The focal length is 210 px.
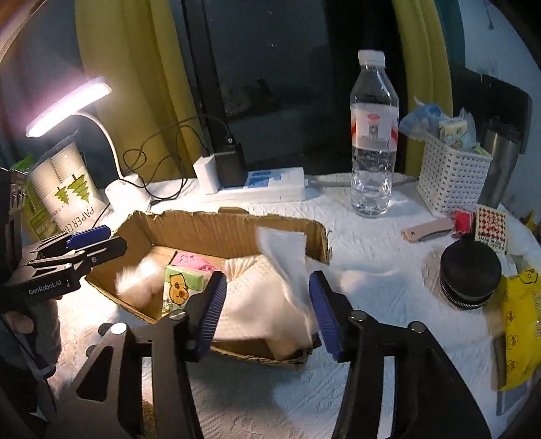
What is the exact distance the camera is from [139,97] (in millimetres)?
390

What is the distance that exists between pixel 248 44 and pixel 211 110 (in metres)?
0.278

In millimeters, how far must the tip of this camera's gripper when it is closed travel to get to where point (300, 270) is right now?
21

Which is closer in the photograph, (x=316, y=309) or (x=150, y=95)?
(x=316, y=309)

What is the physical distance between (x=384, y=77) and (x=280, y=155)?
646 mm

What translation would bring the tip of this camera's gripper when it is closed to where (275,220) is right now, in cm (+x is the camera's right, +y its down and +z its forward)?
(0.7, -3.7, 7.2)

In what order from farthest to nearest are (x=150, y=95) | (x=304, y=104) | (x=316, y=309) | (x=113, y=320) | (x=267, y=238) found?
(x=304, y=104)
(x=150, y=95)
(x=113, y=320)
(x=267, y=238)
(x=316, y=309)

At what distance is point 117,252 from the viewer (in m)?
0.153

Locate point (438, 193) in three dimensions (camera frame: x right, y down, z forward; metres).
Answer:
(0.258, -0.041, 0.232)

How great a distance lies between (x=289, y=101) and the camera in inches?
26.15

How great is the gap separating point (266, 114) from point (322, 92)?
0.229 meters

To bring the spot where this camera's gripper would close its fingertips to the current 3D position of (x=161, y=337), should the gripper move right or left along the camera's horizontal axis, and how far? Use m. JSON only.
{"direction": "left", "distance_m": 0.040}

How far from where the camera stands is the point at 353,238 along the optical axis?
0.834 ft

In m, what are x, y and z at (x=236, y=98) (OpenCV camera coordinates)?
(-0.107, -0.429, 0.632)

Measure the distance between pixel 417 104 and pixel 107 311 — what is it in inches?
23.17

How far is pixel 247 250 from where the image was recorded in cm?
23.5

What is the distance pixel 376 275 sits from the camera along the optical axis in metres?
0.205

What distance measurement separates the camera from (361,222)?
274 mm

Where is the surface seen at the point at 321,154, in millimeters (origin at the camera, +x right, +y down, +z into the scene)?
(224, -273, 814)

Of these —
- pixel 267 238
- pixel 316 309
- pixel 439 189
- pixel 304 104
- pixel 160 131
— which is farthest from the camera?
pixel 304 104

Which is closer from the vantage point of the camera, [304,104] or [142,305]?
[142,305]

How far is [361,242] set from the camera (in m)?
0.246

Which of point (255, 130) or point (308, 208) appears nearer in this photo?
point (308, 208)

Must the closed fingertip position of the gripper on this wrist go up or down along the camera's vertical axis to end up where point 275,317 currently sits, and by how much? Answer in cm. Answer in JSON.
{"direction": "down", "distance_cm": 2.4}

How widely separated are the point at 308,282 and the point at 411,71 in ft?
2.749

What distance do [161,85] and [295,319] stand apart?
0.611 m

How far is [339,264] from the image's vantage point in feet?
0.742
